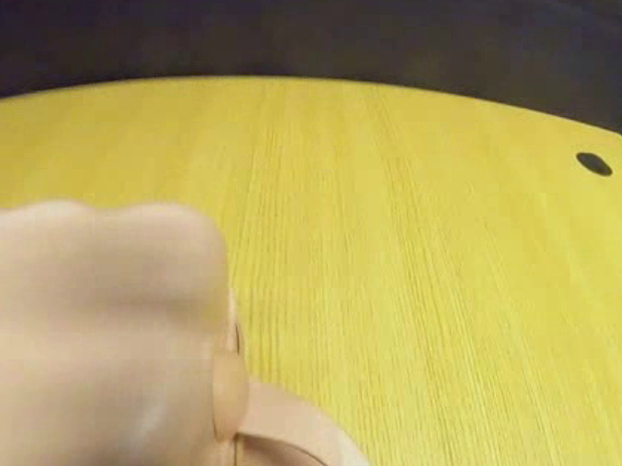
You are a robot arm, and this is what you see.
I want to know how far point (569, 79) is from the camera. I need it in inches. Roughly 20.6 in
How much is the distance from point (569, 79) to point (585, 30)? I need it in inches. Roughly 3.5 in
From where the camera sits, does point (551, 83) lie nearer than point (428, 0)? No
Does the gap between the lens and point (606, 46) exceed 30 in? No
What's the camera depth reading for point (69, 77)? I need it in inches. Roughly 21.1 in
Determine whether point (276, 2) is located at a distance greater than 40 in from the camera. No
